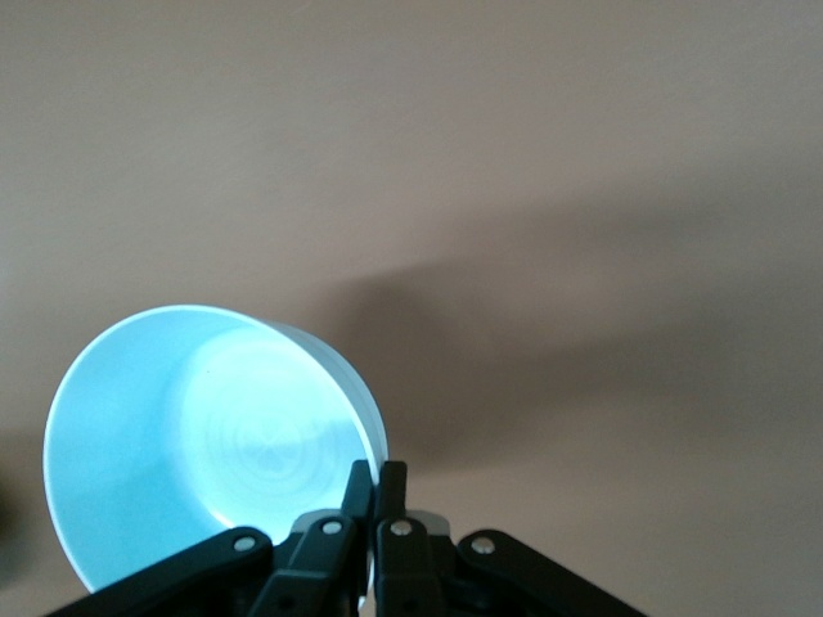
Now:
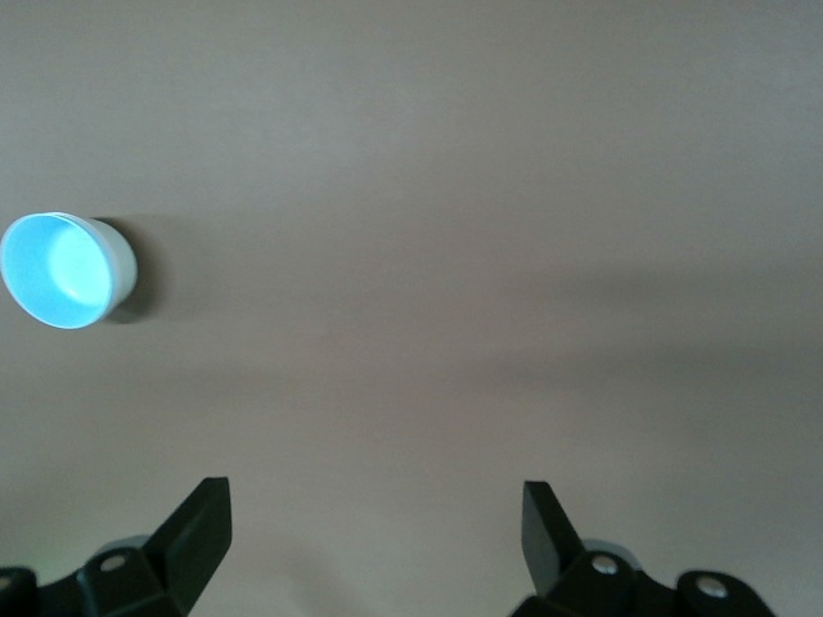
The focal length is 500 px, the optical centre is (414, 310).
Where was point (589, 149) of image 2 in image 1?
[739, 254]
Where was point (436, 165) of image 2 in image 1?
[456, 310]
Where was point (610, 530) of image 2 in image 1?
out of view
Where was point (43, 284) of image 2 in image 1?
out of view
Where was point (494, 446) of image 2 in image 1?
out of view
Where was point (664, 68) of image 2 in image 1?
out of view
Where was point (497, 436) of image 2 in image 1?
out of view
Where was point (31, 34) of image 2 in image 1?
out of view
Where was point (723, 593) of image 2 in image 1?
on the gripper
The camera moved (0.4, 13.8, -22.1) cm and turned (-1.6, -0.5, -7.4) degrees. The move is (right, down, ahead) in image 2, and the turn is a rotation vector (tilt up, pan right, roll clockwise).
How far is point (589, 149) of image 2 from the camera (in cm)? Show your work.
Same point in image 1: (739, 254)
Lens distortion: small
Corrected for the turn = (739, 254) rotated by (1.6, 0.5, 7.4) degrees = (751, 283)
Shift in x = 751 − 589 = 162 px
Pixels from centre = 751 − 414 = 337 px
Depth = (focal length × move right − pixels from centre × move ahead) ÷ shift = (500 × 0.4 − 337 × (-22.1)) ÷ 162 = (200 − (-7447.7)) ÷ 162 = 7647.7 ÷ 162 = 47.2 cm
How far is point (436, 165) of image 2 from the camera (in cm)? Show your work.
Same point in image 1: (456, 310)
Lens distortion: small
Corrected for the turn = (456, 310) rotated by (1.6, 0.5, 7.4) degrees = (461, 302)
Shift in y = 302 − 165 = 137 px
Pixels from centre = 302 − 310 = -8 px
Depth = (focal length × move down − pixels from centre × move ahead) ÷ shift = (500 × 13.8 − (-8) × (-22.1)) ÷ 137 = (6900 − 176.8) ÷ 137 = 6723.2 ÷ 137 = 49.1 cm
